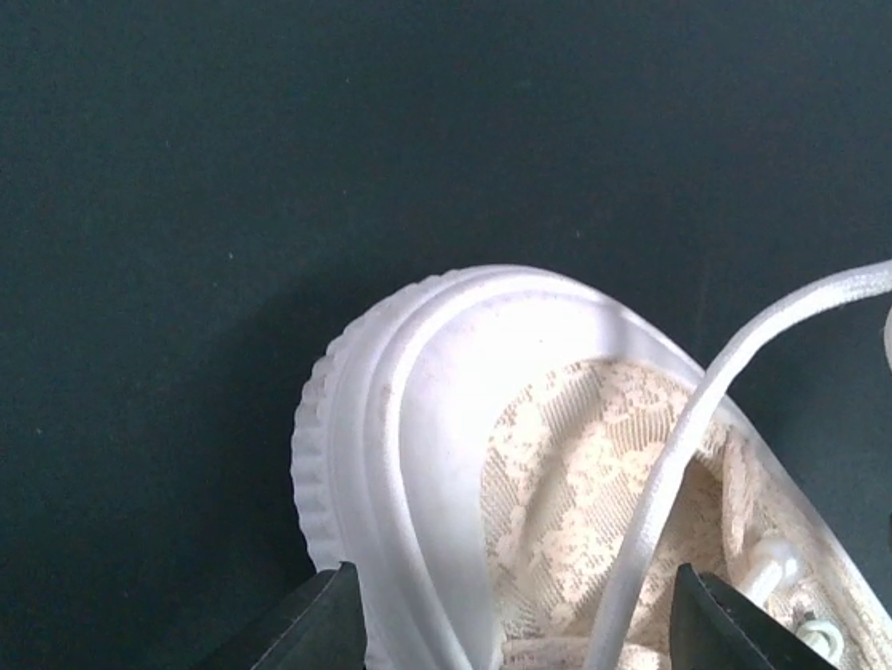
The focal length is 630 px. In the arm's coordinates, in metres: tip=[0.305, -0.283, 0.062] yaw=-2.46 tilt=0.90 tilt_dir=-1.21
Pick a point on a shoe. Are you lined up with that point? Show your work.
Shoe: pixel (491, 446)
Going straight down, the gripper lands at: (505, 607)
Error right in the picture: about -0.004 m
Error up in the picture: about 0.025 m
Picture right, in the arm's axes = (cos(yaw), sin(yaw)) = (cos(-2.46), sin(-2.46)) = (-0.777, -0.630)
Picture up, in the arm's axes = (-sin(yaw), cos(yaw)) = (0.630, -0.777)
Move = error right * picture right + error up * picture up = -0.004 * (-0.777, -0.630) + 0.025 * (0.630, -0.777) = (0.019, -0.017) m
New position = tip + move = (0.305, -0.283) + (0.019, -0.017) = (0.324, -0.300) m
Distance to move = sqrt(0.019^2 + (-0.017)^2) = 0.025 m
Lined up (within 0.02 m)? 0.025 >= 0.02, so no
